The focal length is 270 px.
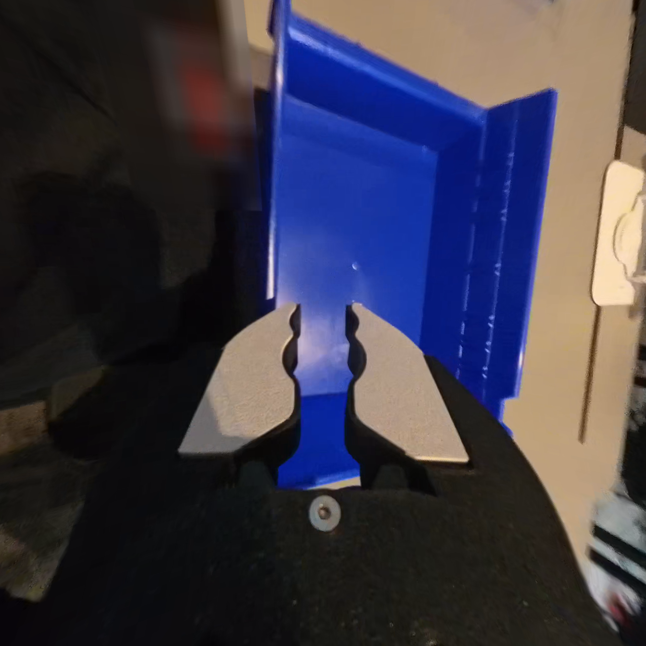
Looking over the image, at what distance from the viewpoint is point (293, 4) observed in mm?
221

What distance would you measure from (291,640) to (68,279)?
246 mm

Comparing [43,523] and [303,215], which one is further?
[43,523]

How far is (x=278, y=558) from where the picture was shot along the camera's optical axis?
43 mm

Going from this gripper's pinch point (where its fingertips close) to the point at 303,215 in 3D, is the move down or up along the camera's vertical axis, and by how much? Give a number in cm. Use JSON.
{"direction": "up", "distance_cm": 8.5}

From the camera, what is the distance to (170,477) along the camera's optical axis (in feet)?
0.188

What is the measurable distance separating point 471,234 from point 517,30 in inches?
11.29

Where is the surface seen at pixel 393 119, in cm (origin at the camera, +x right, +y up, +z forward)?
(6.4, 18.3, 24.4)

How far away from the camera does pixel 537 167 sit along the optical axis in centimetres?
21.3

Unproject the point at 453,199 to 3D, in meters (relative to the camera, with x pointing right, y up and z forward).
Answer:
(0.131, 0.124, 0.272)

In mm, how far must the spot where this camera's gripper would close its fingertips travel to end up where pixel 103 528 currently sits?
112

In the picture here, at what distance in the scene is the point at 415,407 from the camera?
73 millimetres

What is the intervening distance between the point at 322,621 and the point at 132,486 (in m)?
0.044

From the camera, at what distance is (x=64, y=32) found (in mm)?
166

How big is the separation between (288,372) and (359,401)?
0.034m

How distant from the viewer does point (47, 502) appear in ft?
2.631

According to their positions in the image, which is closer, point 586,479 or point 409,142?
point 409,142

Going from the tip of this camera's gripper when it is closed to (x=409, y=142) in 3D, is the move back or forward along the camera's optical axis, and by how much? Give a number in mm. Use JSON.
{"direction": "forward", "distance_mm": 133}

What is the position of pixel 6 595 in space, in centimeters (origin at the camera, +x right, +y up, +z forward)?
(-21.4, -18.4, 18.3)

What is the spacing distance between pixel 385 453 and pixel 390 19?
37.5 cm

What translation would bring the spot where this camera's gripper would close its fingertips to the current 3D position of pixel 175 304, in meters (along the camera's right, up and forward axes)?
(-0.129, 0.005, 0.095)

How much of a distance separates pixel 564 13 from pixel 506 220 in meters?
0.369

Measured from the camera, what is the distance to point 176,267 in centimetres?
22.5

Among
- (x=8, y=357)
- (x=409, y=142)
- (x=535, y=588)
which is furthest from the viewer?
(x=409, y=142)

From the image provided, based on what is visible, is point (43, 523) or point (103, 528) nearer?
point (103, 528)

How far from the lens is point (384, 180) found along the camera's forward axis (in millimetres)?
270

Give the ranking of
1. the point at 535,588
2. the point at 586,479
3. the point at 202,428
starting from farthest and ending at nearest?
the point at 586,479
the point at 202,428
the point at 535,588
